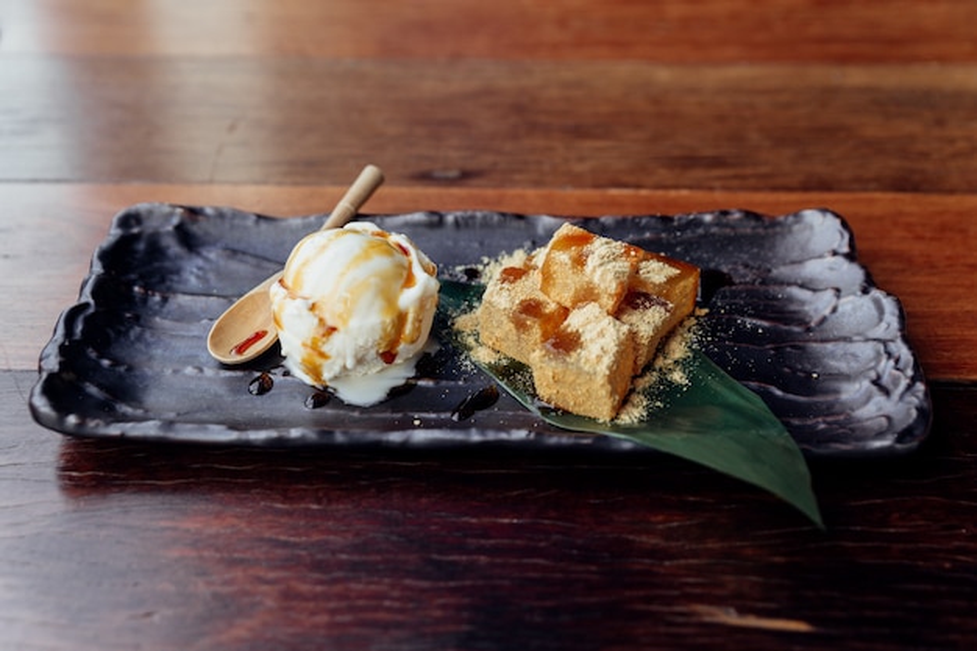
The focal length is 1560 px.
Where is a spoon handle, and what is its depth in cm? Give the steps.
Location: (355, 197)
Opposite edges: (323, 230), (378, 167)
Apparent size = sqrt((378 - 323)^2 + (230 - 167)^2) = 84 px
Actual size ≈ 2.9 cm
Distance = focal length * actual size / apparent size = 1560 * 2.9 / 84 = 53.9 cm
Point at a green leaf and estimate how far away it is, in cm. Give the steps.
Location: (681, 419)
Opposite edges: (440, 322), (809, 472)
Apparent size = sqrt((809 - 440)^2 + (472 - 322)^2) = 398 px
Actual size ≈ 11.6 cm
Distance = focal length * actual size / apparent size = 1560 * 11.6 / 398 = 45.5 cm
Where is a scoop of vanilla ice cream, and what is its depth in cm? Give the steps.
Location: (353, 303)
Opposite edges: (283, 353), (423, 255)
Apparent size = sqrt((423 - 283)^2 + (353 - 255)^2) = 171 px
Actual size ≈ 5.3 cm
Distance = focal length * actual size / apparent size = 1560 * 5.3 / 171 = 48.4 cm
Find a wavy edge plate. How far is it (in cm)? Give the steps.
Location: (704, 241)
Opposite edges: (55, 328), (904, 328)
Apparent size = 904 - 55 = 849 px
Actual size ≈ 27.8 cm
Distance = focal length * actual size / apparent size = 1560 * 27.8 / 849 = 51.1 cm
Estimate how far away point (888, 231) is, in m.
0.571
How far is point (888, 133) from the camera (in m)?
0.635
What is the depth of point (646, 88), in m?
0.676
